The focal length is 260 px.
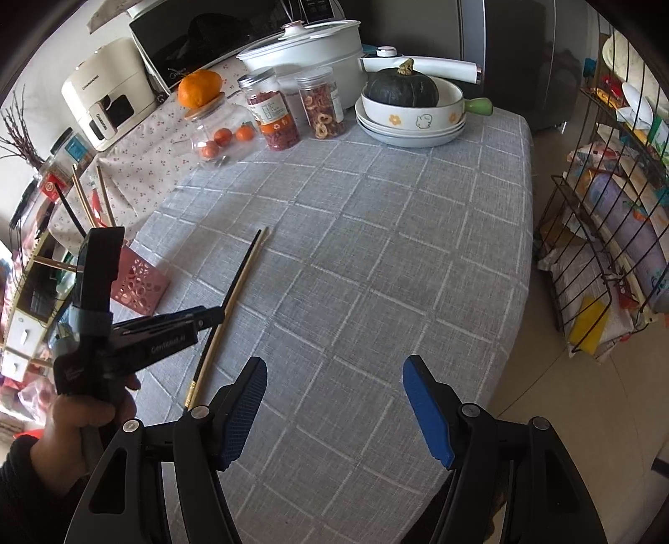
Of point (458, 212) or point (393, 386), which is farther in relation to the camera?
point (458, 212)

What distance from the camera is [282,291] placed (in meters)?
0.267

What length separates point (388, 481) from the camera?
0.564ft

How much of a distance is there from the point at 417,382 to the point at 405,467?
0.135 m

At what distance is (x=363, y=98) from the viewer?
0.927 feet

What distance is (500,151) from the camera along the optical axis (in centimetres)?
28.5

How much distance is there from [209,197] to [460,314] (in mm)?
405

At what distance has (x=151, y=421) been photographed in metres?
0.237

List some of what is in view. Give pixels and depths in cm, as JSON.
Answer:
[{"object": "bowls", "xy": [412, 121], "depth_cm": 26.6}]

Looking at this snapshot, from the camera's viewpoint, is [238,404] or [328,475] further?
[328,475]

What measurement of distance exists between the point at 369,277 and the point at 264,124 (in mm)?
300

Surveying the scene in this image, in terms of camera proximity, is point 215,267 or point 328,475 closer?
point 328,475

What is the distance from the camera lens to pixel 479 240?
0.242 m

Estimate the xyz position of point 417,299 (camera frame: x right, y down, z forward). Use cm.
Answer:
(7.6, 0.5, 23.4)

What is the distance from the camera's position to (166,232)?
36.7cm

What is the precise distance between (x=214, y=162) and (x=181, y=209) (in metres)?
0.123

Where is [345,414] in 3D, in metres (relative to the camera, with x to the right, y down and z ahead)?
(0.009, 0.103, 0.206)

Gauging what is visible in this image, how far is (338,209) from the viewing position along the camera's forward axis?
0.976 ft
